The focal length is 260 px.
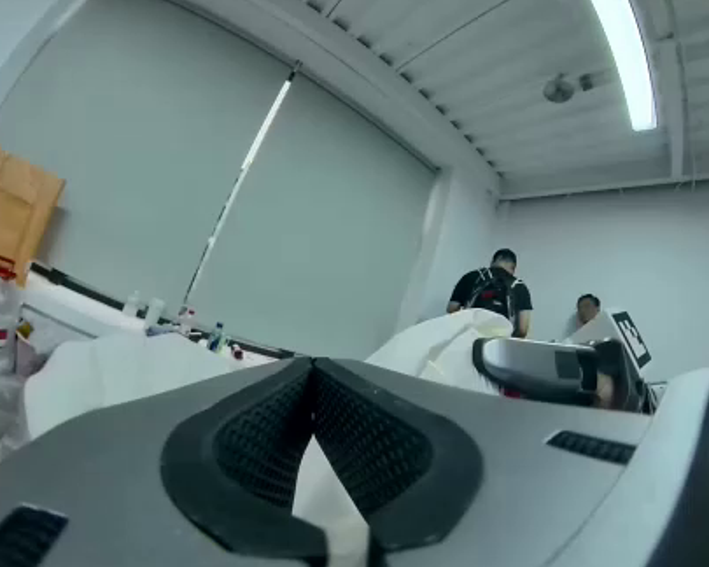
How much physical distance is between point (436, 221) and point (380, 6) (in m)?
2.06

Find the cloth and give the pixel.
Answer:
(314, 490)

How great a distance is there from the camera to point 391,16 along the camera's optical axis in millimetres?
1449

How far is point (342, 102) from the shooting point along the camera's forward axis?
206.5 centimetres

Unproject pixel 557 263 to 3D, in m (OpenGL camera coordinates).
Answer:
(2.276, 0.136, -2.693)

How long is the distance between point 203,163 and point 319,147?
95.8 cm

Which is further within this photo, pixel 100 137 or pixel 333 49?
pixel 333 49

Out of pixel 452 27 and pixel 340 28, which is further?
pixel 340 28

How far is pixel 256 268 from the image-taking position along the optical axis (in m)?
1.83

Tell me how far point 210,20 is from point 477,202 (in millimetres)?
3344

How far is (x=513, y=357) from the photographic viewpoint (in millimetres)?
165

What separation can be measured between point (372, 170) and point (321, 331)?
4.976 ft

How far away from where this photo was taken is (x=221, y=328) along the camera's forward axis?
154.6 cm

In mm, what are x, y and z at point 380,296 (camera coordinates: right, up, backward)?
(246, -125, -2533)

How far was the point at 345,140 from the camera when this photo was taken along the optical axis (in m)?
2.13

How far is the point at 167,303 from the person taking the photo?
149.9 cm

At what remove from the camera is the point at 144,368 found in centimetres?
101.0

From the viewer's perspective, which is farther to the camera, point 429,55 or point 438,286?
point 438,286
